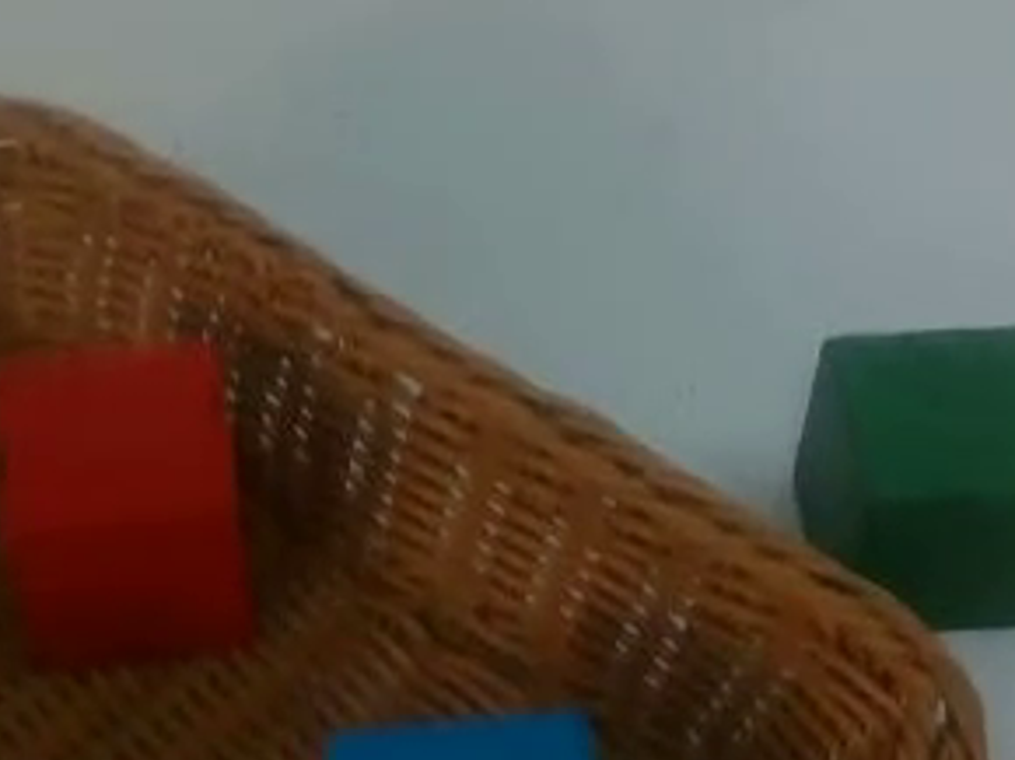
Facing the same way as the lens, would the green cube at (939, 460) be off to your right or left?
right

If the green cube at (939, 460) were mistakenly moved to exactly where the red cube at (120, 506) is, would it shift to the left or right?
left

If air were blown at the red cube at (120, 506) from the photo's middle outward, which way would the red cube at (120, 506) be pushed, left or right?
left

